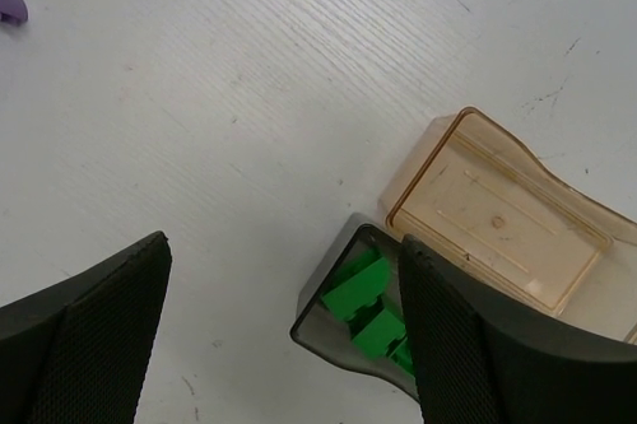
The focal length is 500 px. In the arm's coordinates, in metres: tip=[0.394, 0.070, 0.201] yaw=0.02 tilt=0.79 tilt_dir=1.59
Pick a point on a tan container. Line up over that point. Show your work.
Tan container: at (472, 191)
Spot straight below the gripper: (295, 187)
Offset right in the picture ≈ 0.119 m
Offset up in the picture ≈ -0.002 m
Picture right, in the arm's axes = (cos(yaw), sin(yaw)) = (cos(0.02), sin(0.02)) = (1.000, 0.020)
Picture up, in the arm's axes = (-sin(yaw), cos(yaw)) = (-0.020, 1.000)
Move = offset right × picture right + offset up × picture up = 0.119 × (1.000, 0.020) + (-0.002) × (-0.020, 1.000) = (0.119, 0.000) m
Target = tip + move = (0.394, 0.070) + (0.119, 0.000) = (0.513, 0.070) m
Length of the move = √(0.119² + 0.000²) = 0.119 m
Lined up to begin with (within 0.02 m)? 0.119 ≥ 0.02, so no
